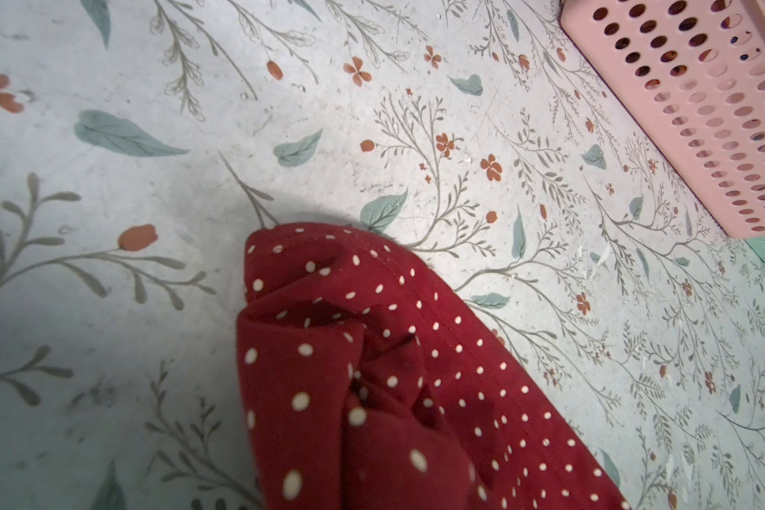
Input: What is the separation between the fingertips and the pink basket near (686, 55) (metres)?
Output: 0.337 metres from the fingertips.
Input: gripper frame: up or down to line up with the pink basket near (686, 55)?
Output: It's up.
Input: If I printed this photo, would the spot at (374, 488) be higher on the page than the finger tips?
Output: No.
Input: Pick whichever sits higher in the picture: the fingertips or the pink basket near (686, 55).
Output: The pink basket near (686, 55) is higher in the picture.
